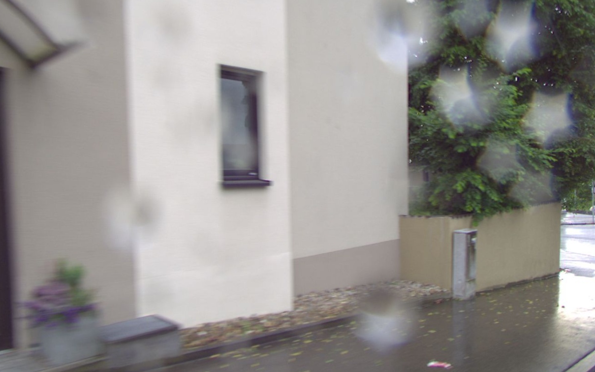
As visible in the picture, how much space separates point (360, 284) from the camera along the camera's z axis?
25.7 feet

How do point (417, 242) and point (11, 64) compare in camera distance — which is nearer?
point (11, 64)

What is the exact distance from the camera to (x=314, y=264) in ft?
23.2

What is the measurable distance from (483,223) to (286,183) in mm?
4642

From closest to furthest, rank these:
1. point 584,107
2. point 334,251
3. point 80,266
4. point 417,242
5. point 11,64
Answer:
point 11,64
point 80,266
point 334,251
point 417,242
point 584,107

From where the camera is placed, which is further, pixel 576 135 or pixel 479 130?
pixel 576 135

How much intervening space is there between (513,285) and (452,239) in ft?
8.37

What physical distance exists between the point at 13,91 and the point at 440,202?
853cm

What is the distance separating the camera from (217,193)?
521cm

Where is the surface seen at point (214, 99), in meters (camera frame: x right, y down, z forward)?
(-0.88, -0.88, 5.18)

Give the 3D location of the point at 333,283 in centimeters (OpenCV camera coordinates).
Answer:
(54, 142, 737)

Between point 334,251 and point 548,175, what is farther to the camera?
point 548,175

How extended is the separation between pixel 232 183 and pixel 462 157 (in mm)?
5207

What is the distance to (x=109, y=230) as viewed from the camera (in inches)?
168

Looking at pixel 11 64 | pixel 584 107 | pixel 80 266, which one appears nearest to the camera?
pixel 11 64

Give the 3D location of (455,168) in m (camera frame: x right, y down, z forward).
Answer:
(2.81, -0.29, 8.94)

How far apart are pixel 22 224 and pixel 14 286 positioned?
1.68ft

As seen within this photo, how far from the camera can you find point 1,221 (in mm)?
3709

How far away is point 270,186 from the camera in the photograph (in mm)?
5759

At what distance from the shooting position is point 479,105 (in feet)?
26.8

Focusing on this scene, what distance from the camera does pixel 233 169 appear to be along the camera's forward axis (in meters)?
5.49

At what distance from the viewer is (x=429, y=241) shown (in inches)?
330

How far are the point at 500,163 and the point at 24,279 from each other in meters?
7.89
